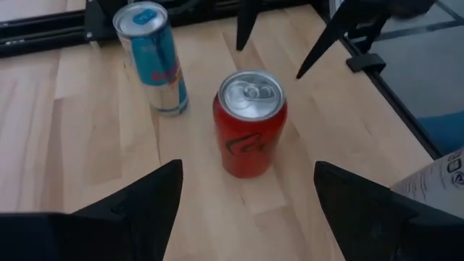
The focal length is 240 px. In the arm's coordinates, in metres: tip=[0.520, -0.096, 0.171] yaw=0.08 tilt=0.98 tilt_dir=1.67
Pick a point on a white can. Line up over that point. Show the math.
White can: at (433, 185)
Going straight down, the gripper lands at: (248, 245)
Gap right in the picture ≈ 0.130 m
Gap up in the picture ≈ 0.018 m
Picture right, in the arm's axes = (cos(yaw), sin(yaw)) = (cos(0.08), sin(0.08)) = (0.997, 0.080)
Picture up, in the arm's axes = (-sin(yaw), cos(yaw)) = (-0.080, 0.997)
Move = gap right × picture right + gap up × picture up = 0.130 × (0.997, 0.080) + 0.018 × (-0.080, 0.997) = (0.128, 0.028) m
New position = tip + move = (0.520, -0.096) + (0.128, 0.028) = (0.648, -0.068) m
Distance to move = √(0.128² + 0.028²) = 0.131 m
Lined up already (within 0.02 m)? 0.131 ≥ 0.02, so no
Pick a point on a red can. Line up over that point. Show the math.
Red can: at (250, 102)
Going straight down, the gripper lands at: (248, 245)
Gap right in the picture ≈ 0.002 m
Gap up in the picture ≈ 0.082 m
Picture right, in the arm's axes = (cos(yaw), sin(yaw)) = (cos(0.08), sin(0.08)) = (0.997, 0.080)
Picture up, in the arm's axes = (-sin(yaw), cos(yaw)) = (-0.080, 0.997)
Move = gap right × picture right + gap up × picture up = 0.002 × (0.997, 0.080) + 0.082 × (-0.080, 0.997) = (-0.005, 0.082) m
New position = tip + move = (0.520, -0.096) + (-0.005, 0.082) = (0.515, -0.014) m
Distance to move = √((-0.005)² + 0.082²) = 0.082 m
Lined up already (within 0.02 m)? 0.082 ≥ 0.02, so no
